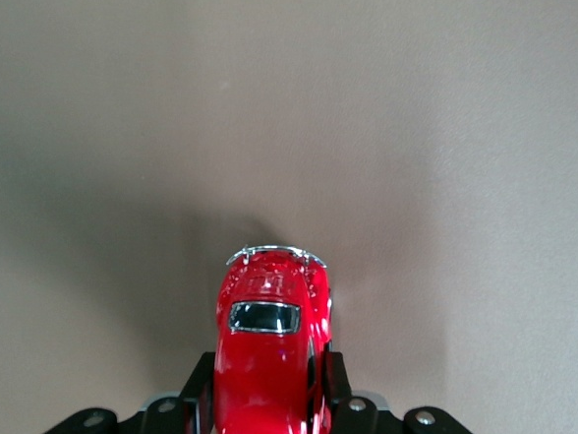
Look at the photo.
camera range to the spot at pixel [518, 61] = 131 millimetres
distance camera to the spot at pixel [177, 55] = 163 millimetres
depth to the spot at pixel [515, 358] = 137 millimetres
